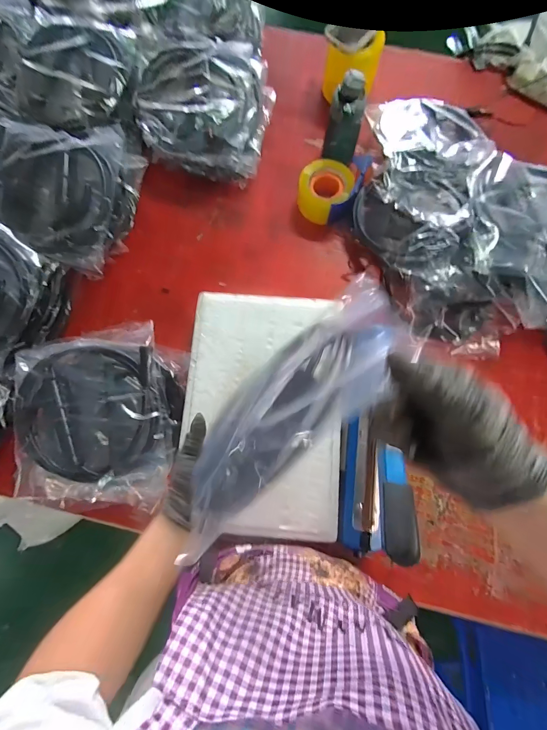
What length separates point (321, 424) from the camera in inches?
22.07

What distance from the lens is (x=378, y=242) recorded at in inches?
26.83

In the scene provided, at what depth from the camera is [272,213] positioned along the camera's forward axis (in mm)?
736

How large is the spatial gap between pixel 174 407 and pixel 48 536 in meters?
1.102

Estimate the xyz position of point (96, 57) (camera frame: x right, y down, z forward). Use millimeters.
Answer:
(-382, -666, 699)

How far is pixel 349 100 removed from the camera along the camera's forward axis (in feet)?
2.029

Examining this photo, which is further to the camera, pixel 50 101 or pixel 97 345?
pixel 50 101

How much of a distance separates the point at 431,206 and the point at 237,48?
55.6 centimetres

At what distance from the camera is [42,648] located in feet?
1.024

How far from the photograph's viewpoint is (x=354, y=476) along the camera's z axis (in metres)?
0.550

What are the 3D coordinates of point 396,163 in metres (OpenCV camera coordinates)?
(0.247, -0.404, 0.648)

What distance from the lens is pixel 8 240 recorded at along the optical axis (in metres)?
0.610

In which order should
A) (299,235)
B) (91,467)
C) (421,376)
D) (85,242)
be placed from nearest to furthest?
(421,376)
(91,467)
(85,242)
(299,235)

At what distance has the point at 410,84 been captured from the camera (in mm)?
816

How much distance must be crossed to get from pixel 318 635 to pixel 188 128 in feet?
2.795

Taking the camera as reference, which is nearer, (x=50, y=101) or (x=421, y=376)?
(x=421, y=376)

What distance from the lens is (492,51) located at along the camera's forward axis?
2.587ft

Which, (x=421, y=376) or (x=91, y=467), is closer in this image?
(x=421, y=376)

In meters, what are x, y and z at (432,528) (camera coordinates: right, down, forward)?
(0.293, 0.302, 0.596)

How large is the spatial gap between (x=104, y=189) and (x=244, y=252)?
0.994 feet

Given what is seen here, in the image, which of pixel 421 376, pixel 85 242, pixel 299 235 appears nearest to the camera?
pixel 421 376

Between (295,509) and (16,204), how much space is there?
80.3 centimetres

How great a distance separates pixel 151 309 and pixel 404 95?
0.820 metres
